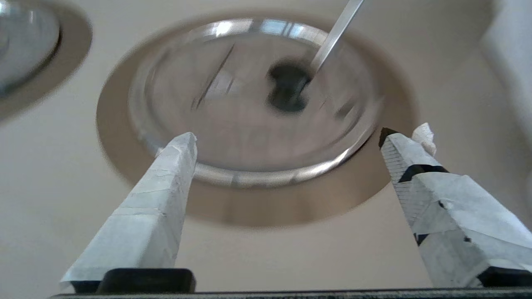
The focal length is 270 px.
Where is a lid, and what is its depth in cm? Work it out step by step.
Position in the image: (204, 84)
Edges: (129, 107), (378, 96)
Span in the image = √((378 - 129)² + (107 - 96)²) = 249 px
True span ≈ 23.9 cm
Depth = focal length · true span / span in the image = 270 · 23.9 / 249 = 25.9 cm
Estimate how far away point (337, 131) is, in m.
0.238
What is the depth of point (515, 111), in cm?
25.9
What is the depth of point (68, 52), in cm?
31.5
